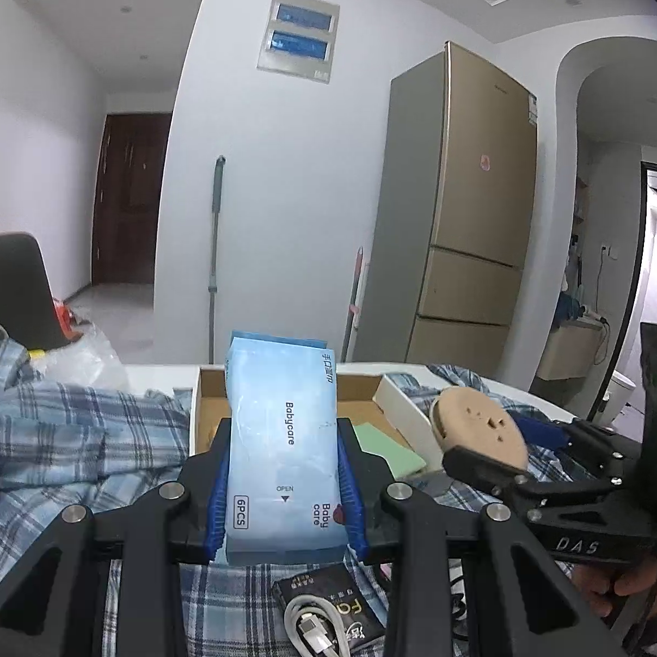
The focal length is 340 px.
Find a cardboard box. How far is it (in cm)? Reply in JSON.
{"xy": [365, 399], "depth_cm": 43.1}
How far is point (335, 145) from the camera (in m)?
1.272
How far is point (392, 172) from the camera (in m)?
1.251
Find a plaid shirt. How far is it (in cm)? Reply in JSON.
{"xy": [66, 436], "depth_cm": 22.7}
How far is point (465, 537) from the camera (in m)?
0.061
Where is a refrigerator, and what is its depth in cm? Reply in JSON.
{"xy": [459, 171], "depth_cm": 91.7}
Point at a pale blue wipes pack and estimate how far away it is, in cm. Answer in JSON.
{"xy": [283, 487], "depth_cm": 9.4}
